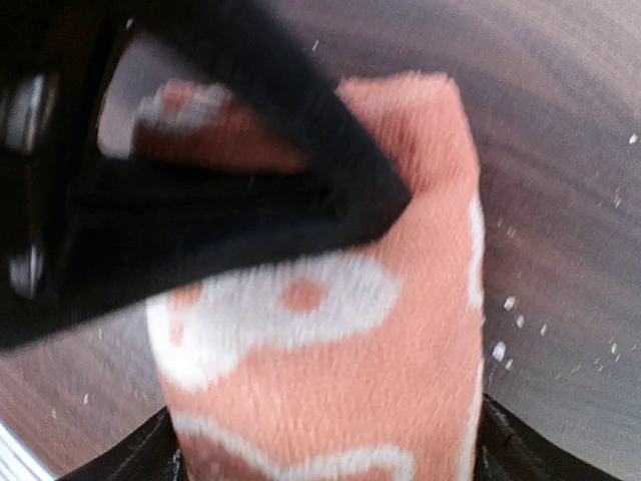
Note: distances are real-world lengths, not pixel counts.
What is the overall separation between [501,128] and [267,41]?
8.6 centimetres

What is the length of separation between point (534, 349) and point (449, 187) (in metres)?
0.065

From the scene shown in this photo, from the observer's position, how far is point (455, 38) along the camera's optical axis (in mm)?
91

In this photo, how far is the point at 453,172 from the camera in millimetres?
69

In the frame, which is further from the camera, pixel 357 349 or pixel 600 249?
pixel 600 249

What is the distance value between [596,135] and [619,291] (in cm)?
5.4

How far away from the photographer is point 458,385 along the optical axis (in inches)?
2.42

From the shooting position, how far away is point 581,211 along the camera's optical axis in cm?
8.8

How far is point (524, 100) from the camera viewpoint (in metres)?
0.089

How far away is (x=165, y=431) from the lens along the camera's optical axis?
0.240 ft

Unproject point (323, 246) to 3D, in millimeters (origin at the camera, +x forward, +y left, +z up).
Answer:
(60, 0, -1)

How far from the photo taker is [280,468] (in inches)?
2.06

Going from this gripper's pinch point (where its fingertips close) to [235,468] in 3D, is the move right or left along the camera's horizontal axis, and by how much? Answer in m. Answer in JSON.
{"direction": "left", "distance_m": 0.019}

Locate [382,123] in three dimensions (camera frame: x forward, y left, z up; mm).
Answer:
(64, -11, 23)

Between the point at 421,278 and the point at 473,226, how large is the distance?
0.018 meters

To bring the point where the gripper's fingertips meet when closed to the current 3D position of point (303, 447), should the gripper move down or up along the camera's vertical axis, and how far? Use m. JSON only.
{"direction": "up", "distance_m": 0.017}

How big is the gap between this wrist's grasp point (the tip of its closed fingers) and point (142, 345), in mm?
70

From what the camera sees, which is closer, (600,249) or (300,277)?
(300,277)

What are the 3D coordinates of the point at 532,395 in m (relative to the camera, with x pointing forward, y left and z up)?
(0.091, -0.069, -0.052)

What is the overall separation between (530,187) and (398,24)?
0.066m

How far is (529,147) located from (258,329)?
92mm

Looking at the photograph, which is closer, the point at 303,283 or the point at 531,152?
the point at 303,283

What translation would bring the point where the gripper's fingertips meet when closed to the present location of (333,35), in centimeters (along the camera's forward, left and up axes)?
(0.3, -0.1, 11.9)

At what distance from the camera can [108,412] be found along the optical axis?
10.9 cm

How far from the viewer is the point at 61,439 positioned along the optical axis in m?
0.115
